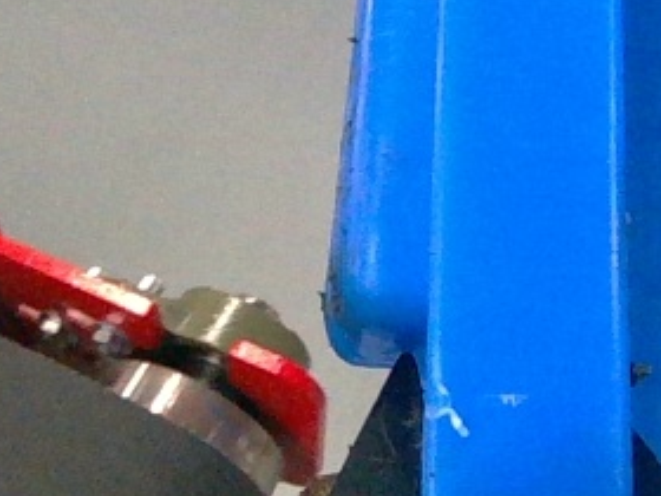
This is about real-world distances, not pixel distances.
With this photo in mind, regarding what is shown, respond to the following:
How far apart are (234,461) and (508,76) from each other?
11.80 inches

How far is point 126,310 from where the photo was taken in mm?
381

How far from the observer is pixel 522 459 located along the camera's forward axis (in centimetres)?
6.9

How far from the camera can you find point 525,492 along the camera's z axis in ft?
0.226

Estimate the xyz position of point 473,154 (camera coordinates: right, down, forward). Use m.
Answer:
(0.011, -0.007, 0.073)

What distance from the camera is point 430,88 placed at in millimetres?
82

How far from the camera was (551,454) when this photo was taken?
0.069m

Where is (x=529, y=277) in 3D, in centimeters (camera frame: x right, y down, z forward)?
(1.5, 0.2, 7.2)

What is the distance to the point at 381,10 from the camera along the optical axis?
0.085 m

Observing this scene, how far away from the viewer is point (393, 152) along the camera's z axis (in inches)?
3.22

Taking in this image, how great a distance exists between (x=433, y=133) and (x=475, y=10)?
0.011 m

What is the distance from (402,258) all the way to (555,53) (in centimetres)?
2.1

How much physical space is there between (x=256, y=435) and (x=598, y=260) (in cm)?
30.9

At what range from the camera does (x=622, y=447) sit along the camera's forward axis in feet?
0.227

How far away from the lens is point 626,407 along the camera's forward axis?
2.76 inches

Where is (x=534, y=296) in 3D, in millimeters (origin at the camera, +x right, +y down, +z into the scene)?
(15, 4, 72)
